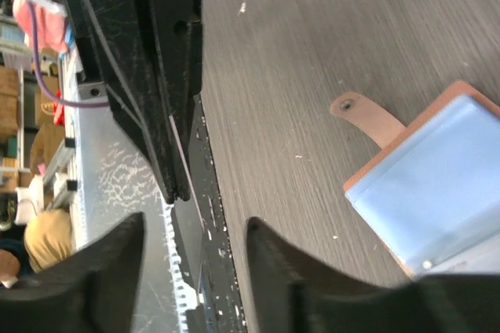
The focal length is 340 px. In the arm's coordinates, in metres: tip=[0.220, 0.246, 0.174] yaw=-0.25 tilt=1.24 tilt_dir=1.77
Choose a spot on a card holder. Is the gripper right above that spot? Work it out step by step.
Card holder: at (441, 193)
Where the gripper would land: (372, 226)
Gap right in the image ≈ 0.050 m
Gap up in the image ≈ 0.018 m
Image right, in the arm's axes = (cos(yaw), sin(yaw)) = (cos(-0.25), sin(-0.25)) = (0.969, -0.247)
Image up, in the arm's axes = (-sin(yaw), cos(yaw)) = (0.247, 0.969)
Move = gap right * image right + gap up * image up = 0.050 * (0.969, -0.247) + 0.018 * (0.247, 0.969) = (0.053, 0.005) m
Target = tip + move = (0.220, 0.246) + (0.053, 0.005) = (0.273, 0.251) m
Distance to move = sqrt(0.053^2 + 0.005^2) = 0.053 m
Lined up (within 0.02 m)? 0.053 >= 0.02, so no
